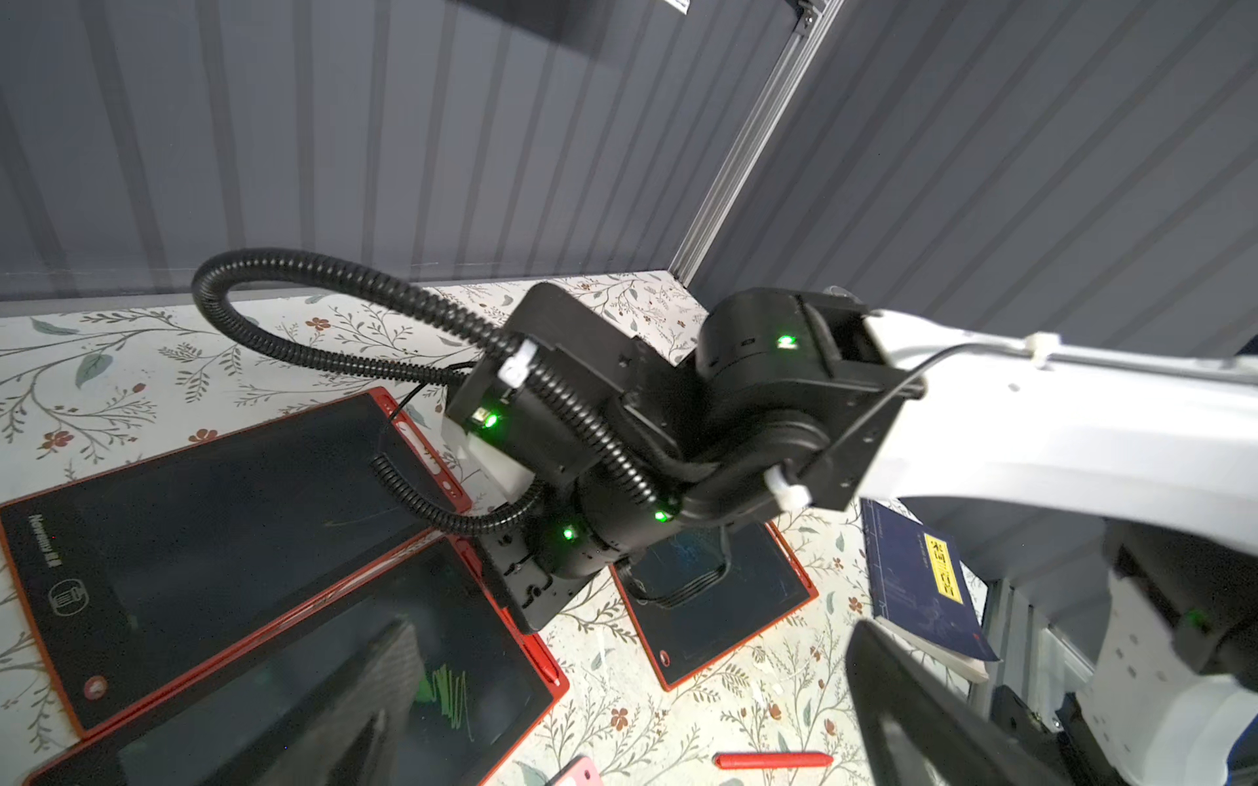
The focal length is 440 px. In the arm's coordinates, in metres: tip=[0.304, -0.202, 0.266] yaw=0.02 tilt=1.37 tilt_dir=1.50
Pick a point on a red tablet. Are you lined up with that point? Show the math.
Red tablet: at (172, 558)
Spot straight below the gripper: below the image
Error right in the image ≈ -0.202 m
Error up in the image ≈ 0.106 m
Image right, in the arm's axes = (cos(yaw), sin(yaw)) = (cos(0.02), sin(0.02)) = (1.000, 0.020)
Image up, in the arm's axes = (-sin(yaw), cos(yaw)) = (-0.020, 1.000)
Move = error right × image right + error up × image up = -0.202 × (1.000, 0.020) + 0.106 × (-0.020, 1.000) = (-0.204, 0.102) m
Goal = tip + move = (0.304, -0.202) + (-0.204, 0.102) = (0.100, -0.100) m
Length of the move = √((-0.204)² + 0.102²) = 0.228 m
Lined up (within 0.02 m)? 0.228 ≥ 0.02, so no
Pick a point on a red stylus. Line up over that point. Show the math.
Red stylus: at (727, 760)
Spot straight below the gripper: below the image
Error right in the image ≈ 0.184 m
Error up in the image ≈ 0.047 m
Image right, in the arm's axes = (cos(yaw), sin(yaw)) = (cos(0.02), sin(0.02)) = (1.000, 0.020)
Image up, in the arm's axes = (-sin(yaw), cos(yaw)) = (-0.020, 1.000)
Move = error right × image right + error up × image up = 0.184 × (1.000, 0.020) + 0.047 × (-0.020, 1.000) = (0.183, 0.051) m
Goal = tip + move = (0.304, -0.202) + (0.183, 0.051) = (0.487, -0.151) m
Length of the move = √(0.183² + 0.051²) = 0.190 m
Lined up to begin with (within 0.02 m)? 0.190 ≥ 0.02, so no
